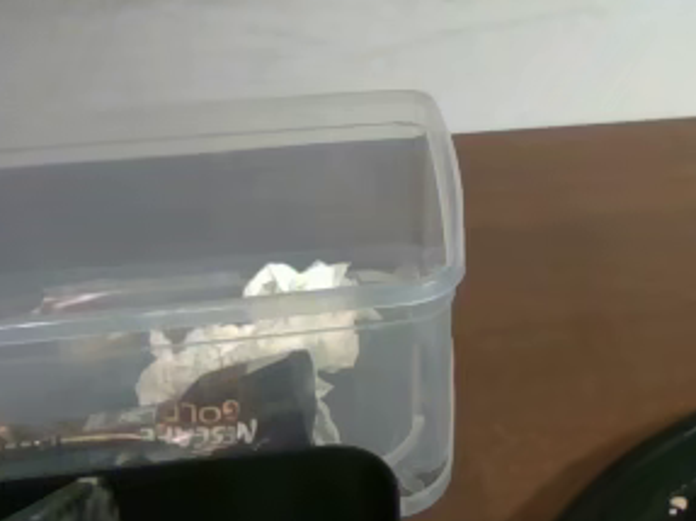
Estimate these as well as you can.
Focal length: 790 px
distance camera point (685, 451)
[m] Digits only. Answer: 0.290
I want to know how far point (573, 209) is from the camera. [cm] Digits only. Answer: 49.3
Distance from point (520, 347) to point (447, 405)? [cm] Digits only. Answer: 9.4
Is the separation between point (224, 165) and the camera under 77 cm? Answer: Yep
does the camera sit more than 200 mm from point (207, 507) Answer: Yep
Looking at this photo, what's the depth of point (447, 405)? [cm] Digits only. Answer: 30.3
